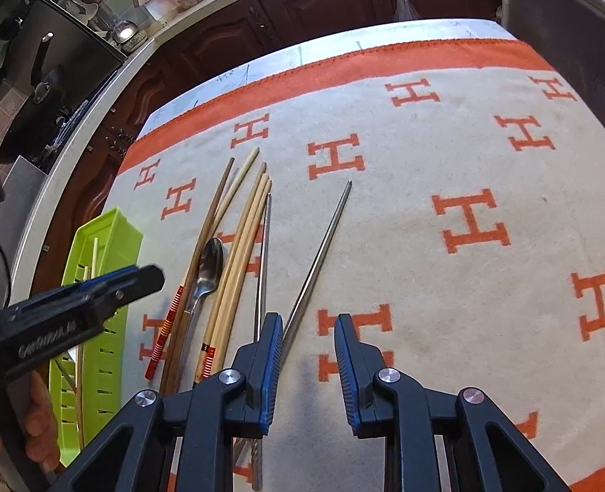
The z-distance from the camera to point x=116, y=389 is 8.1 inches.
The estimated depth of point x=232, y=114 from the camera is 12.7 inches.
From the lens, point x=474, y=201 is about 6.5 inches away.
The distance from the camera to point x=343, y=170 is 8.6 inches.
